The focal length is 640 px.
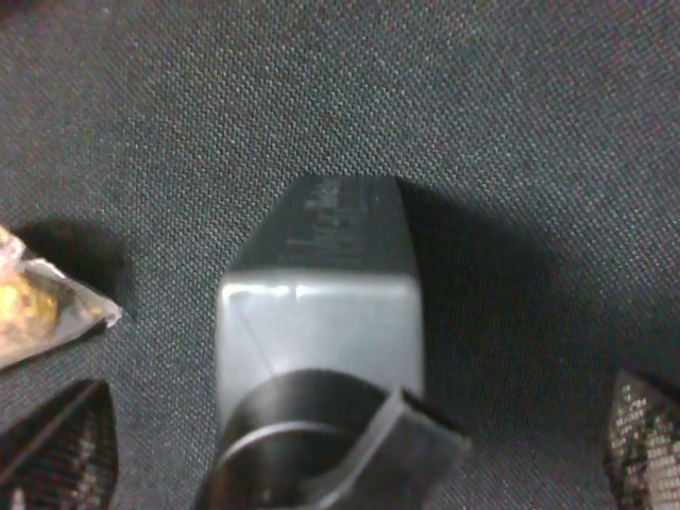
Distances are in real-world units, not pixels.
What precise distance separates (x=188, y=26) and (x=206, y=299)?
0.275 ft

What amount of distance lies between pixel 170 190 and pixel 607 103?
13.4 centimetres

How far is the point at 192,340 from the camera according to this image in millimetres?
214

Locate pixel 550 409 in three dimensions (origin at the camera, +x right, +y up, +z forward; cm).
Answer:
(7.1, -5.0, 21.5)

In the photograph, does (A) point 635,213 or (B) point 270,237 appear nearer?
(B) point 270,237

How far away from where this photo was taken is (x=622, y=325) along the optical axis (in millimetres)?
206

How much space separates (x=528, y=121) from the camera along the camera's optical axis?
0.627 feet

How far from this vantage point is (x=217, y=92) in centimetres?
19.3

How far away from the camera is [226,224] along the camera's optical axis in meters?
0.203

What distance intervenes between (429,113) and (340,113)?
0.027 meters

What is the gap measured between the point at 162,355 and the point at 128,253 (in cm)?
3.6

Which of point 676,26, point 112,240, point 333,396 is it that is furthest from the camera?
point 112,240

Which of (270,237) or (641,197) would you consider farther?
(641,197)

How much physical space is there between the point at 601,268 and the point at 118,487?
18.1 centimetres

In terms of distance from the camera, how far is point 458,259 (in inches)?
7.99

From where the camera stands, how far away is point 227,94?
192 millimetres

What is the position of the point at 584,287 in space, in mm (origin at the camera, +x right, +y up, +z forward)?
(78, -9, 203)

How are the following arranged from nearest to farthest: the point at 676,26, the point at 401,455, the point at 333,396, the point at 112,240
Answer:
the point at 401,455, the point at 333,396, the point at 676,26, the point at 112,240

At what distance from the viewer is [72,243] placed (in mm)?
207

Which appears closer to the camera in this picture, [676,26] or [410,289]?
[410,289]

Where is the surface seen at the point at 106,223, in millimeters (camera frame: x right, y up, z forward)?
(-73, 11, 205)

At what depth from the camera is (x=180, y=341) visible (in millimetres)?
214

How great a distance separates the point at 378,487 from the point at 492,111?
0.473 ft
